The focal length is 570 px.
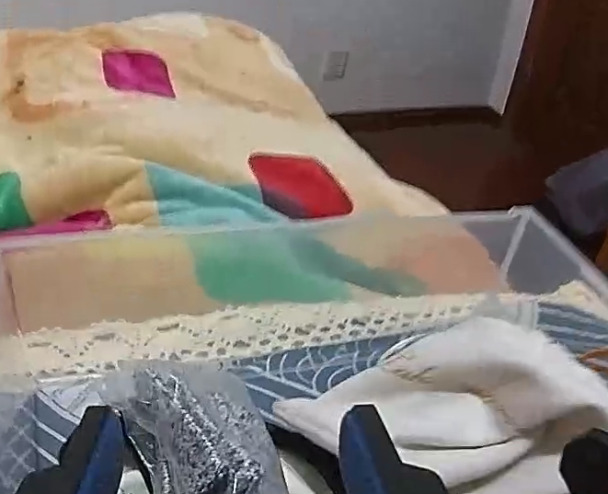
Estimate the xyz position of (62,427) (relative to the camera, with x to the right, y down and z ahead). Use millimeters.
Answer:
(-97, 73, 207)

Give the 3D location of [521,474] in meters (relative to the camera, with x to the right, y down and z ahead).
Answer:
(0.071, 0.070, 0.160)

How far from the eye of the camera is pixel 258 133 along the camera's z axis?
2.007 ft

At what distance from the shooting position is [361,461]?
0.100 metres

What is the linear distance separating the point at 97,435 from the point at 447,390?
11.6 cm

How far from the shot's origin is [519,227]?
0.276 m

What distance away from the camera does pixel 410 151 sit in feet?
6.396

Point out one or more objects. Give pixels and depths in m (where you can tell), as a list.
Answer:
- clear box (13, 328)
- bed (68, 117): 0.525 m

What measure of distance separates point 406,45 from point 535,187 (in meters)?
0.679

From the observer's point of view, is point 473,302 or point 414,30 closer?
point 473,302

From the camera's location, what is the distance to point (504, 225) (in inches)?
10.69

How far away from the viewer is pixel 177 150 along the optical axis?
517mm

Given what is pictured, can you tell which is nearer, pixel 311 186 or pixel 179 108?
pixel 311 186

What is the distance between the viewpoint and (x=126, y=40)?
0.656m

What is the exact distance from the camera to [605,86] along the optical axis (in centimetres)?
176.4

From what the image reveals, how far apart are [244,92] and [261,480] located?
0.615 meters

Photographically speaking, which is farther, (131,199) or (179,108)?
(179,108)

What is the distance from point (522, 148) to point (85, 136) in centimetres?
201.5
